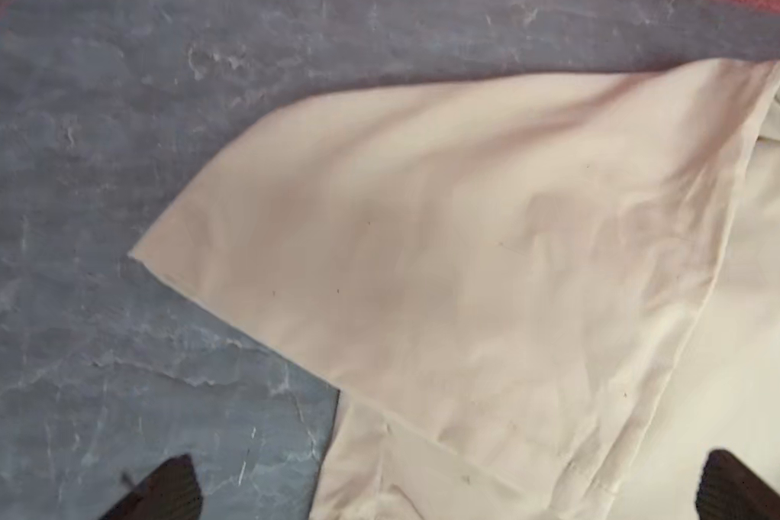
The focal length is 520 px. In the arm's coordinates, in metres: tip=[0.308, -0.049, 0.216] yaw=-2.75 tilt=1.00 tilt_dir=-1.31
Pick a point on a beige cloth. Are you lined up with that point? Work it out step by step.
Beige cloth: pixel (470, 247)
Spot straight below the gripper: (362, 501)
Gap right in the picture ≈ 0.058 m
Gap up in the picture ≈ 0.134 m
Picture right, in the arm's axes = (cos(yaw), sin(yaw)) = (cos(-2.75), sin(-2.75)) = (-0.924, -0.382)
Picture up, in the arm's axes = (-sin(yaw), cos(yaw)) = (0.382, -0.924)
Move = gap right * picture right + gap up * picture up = 0.058 * (-0.924, -0.382) + 0.134 * (0.382, -0.924) = (-0.002, -0.146) m
New position = tip + move = (0.308, -0.049) + (-0.002, -0.146) = (0.306, -0.195) m
Distance to move = sqrt((-0.002)^2 + (-0.146)^2) = 0.146 m
Lined up (within 0.02 m)? 0.146 >= 0.02, so no
